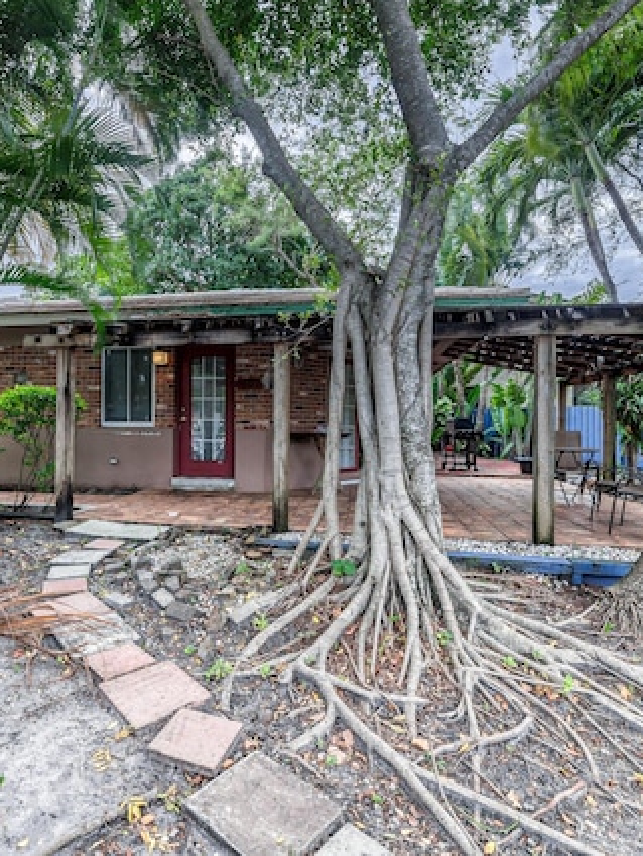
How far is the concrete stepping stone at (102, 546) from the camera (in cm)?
504.3
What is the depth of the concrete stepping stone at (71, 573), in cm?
432.8
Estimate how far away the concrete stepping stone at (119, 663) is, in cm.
302.5
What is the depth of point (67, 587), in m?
4.012
